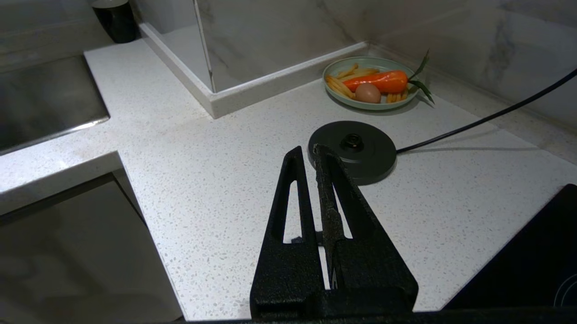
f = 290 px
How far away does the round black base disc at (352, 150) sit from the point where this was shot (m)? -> about 0.45 m
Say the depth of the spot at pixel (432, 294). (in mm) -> about 321 mm
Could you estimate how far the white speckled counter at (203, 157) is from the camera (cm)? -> about 48 cm
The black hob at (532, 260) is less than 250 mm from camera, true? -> no
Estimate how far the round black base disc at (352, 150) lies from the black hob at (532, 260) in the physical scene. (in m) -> about 0.26 m
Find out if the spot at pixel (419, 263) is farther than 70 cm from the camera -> no
